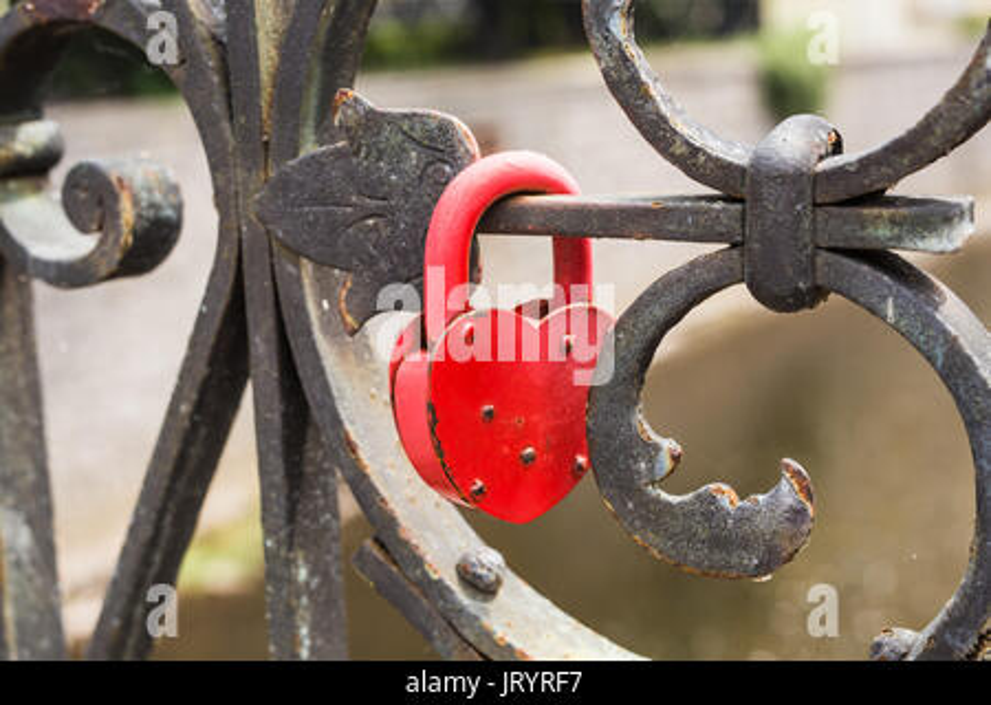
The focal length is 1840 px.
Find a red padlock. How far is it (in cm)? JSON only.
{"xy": [498, 360], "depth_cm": 52.4}
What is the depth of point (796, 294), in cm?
47.4
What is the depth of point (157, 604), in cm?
64.0
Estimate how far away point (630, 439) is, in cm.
50.1
